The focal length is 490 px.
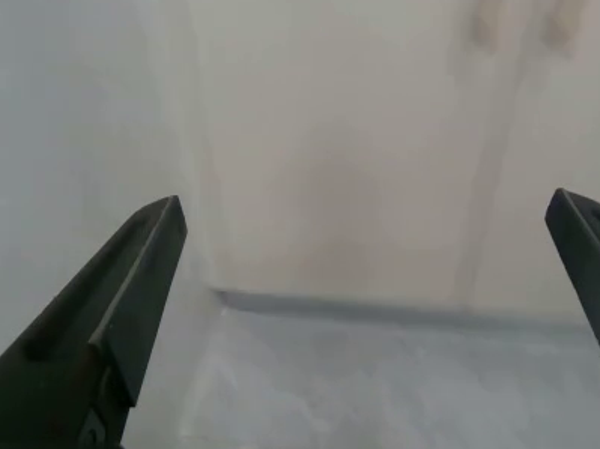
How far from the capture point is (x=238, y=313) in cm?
91.7

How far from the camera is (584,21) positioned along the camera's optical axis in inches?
19.70

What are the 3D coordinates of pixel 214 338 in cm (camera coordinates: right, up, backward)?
(-15.1, -20.4, -87.4)

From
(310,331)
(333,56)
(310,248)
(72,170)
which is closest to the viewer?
(72,170)

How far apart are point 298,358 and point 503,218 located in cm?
42.1

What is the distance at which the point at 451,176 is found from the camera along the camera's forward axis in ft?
2.120

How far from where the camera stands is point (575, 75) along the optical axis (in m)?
0.537

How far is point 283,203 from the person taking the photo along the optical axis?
2.367 feet

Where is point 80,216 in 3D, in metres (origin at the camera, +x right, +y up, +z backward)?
(-0.224, 0.007, -0.512)

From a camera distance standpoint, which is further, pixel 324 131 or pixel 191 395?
pixel 191 395

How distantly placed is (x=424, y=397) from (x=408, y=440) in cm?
8.1

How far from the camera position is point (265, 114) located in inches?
25.12

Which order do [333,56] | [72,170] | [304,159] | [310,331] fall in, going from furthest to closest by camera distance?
[310,331] → [304,159] → [333,56] → [72,170]

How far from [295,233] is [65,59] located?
0.391m

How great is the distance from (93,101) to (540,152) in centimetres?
52.8

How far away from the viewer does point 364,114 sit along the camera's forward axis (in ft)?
2.012

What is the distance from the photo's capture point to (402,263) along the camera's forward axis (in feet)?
2.481

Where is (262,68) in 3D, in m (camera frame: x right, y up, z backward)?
(-0.045, 0.191, -0.601)

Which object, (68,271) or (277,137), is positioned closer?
(68,271)

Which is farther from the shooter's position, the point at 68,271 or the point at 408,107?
the point at 408,107

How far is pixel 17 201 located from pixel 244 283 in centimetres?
44.9

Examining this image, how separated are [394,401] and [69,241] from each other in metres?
0.555

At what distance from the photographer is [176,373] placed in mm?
749
